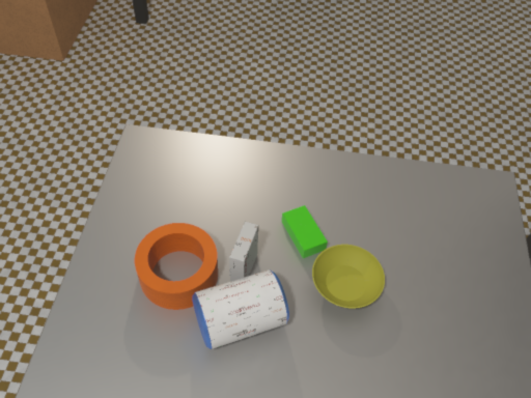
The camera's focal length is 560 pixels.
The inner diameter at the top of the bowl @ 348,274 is 3.8 inches.
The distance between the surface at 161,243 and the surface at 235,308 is 6.4 inches.
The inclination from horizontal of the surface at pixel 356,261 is 42°.
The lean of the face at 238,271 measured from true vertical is 0°.
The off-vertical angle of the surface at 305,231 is 90°.
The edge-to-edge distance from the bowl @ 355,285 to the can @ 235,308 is 2.1 inches.
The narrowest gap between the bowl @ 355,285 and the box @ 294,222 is 0.6 inches.
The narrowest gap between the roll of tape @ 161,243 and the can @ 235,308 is 0.2 inches.
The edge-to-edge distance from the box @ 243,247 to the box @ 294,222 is 2.3 inches.
